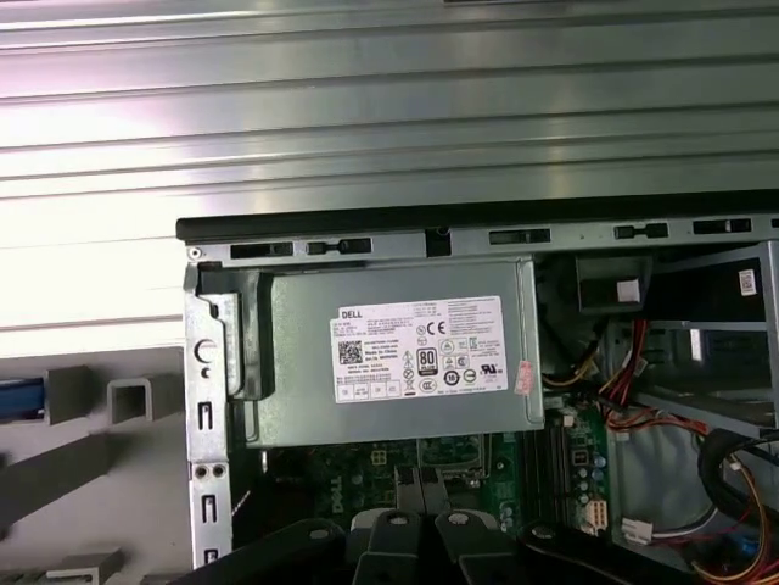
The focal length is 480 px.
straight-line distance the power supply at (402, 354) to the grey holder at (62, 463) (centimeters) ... 24.7
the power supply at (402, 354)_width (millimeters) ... 83
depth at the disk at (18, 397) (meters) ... 0.304
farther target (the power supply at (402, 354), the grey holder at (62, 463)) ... grey holder
